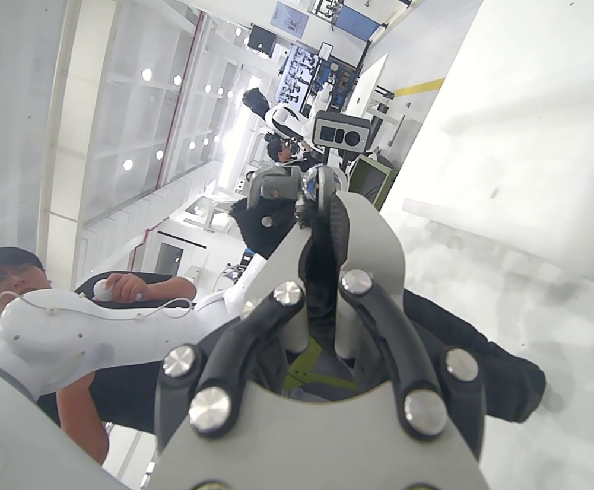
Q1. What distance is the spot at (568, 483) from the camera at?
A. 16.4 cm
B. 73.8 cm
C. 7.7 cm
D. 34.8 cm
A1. A.

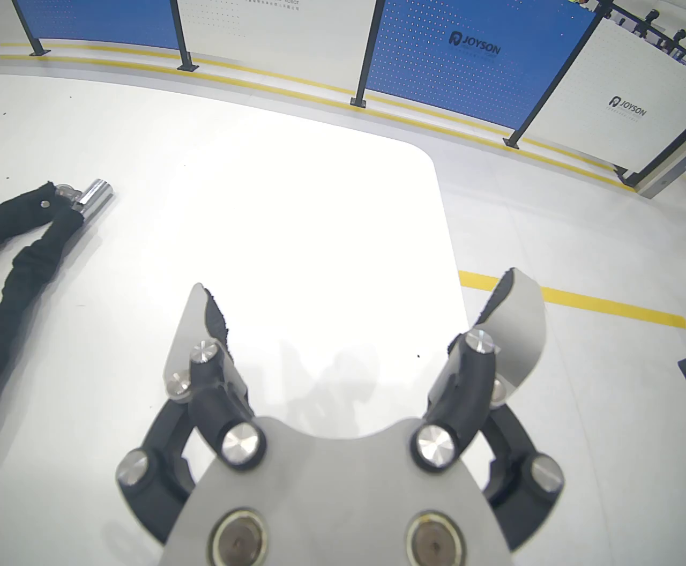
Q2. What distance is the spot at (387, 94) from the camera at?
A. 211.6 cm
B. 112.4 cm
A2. A.

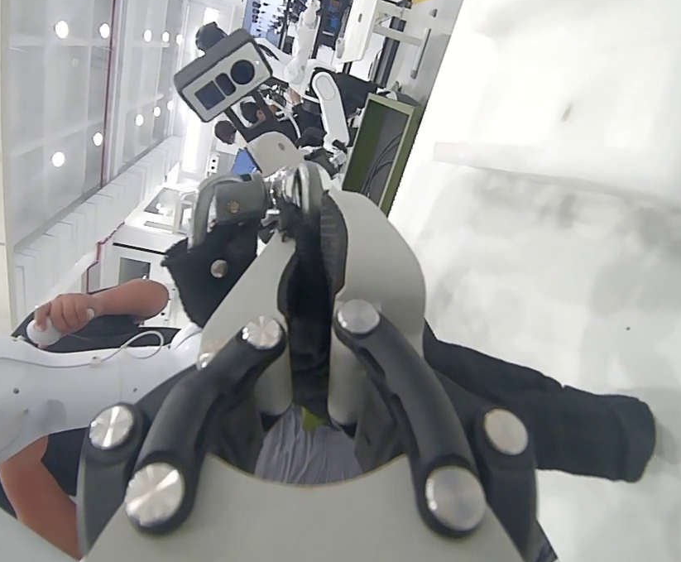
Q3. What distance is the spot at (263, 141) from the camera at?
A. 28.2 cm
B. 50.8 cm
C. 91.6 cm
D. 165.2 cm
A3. A.

